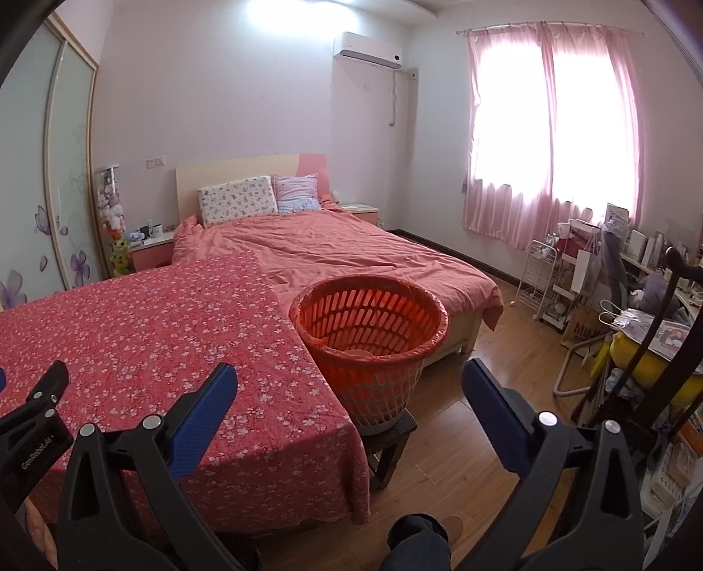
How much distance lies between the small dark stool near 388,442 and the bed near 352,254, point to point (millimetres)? 1084 millimetres
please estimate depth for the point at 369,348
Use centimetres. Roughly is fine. 65 centimetres
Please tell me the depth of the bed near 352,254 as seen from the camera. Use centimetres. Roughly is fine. 146 centimetres
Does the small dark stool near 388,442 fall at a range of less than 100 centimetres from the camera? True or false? True
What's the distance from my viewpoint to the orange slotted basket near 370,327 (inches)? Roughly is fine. 25 inches
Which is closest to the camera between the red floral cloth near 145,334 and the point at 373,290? The red floral cloth near 145,334
